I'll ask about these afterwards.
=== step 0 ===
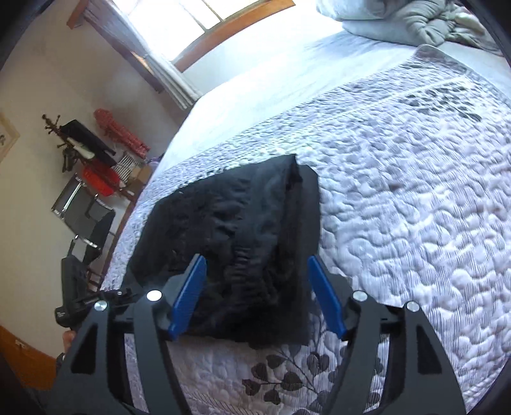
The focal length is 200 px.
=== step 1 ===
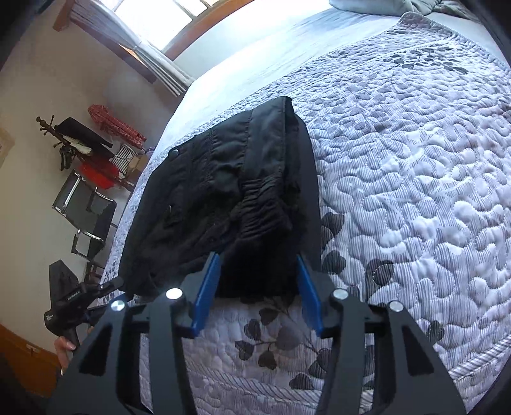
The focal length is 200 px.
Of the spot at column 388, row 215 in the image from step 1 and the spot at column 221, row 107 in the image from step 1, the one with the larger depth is the spot at column 221, row 107 in the image from step 1.
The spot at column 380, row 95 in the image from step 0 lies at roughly 1.0 feet from the camera.
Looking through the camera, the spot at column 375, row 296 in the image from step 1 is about 0.4 feet away.
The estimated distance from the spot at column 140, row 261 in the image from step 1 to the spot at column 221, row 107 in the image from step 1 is 1.9 feet.
